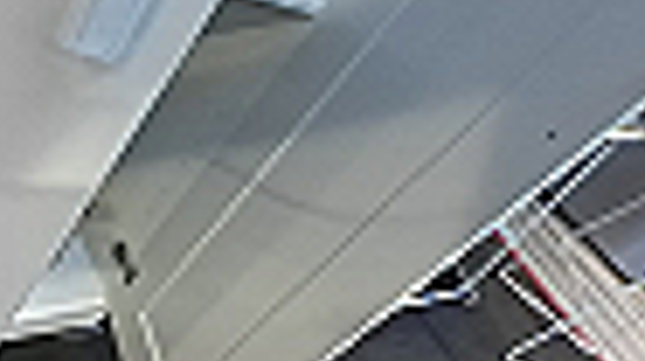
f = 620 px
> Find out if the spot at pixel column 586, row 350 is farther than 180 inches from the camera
Nope
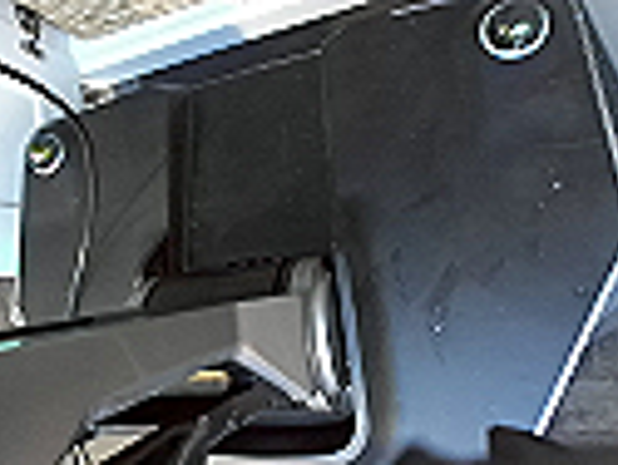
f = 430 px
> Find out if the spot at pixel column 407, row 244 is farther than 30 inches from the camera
Nope
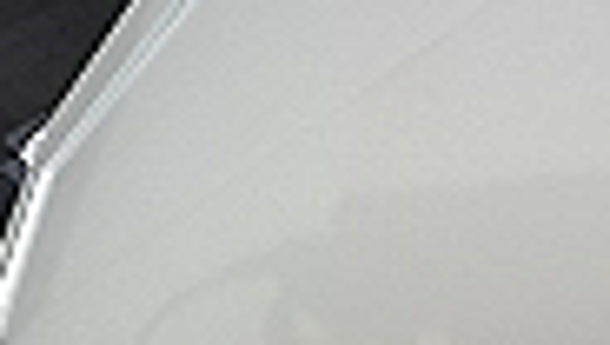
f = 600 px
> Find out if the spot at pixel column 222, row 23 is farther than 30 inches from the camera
Nope
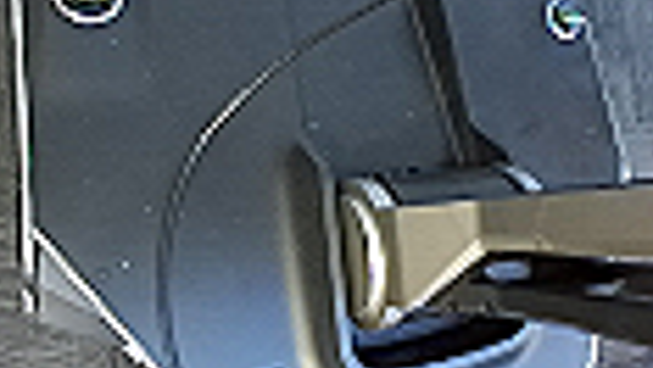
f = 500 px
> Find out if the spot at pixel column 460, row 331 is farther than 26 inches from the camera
Nope
